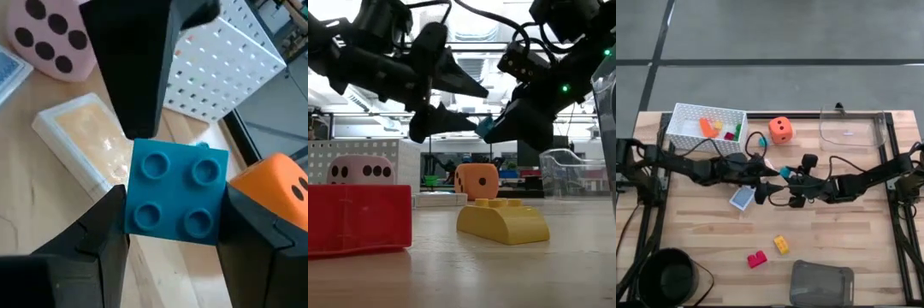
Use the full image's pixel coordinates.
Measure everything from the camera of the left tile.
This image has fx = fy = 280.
Q1. What's the distance from my viewpoint to the teal brick located at [179, 198]?
A. 20.1 cm B. 96.5 cm C. 44.1 cm D. 9.2 cm
A1. D.

Q2. Let's figure out how wide the teal brick located at [179, 198] is.
A. 1.5 cm B. 3.1 cm
A2. B.

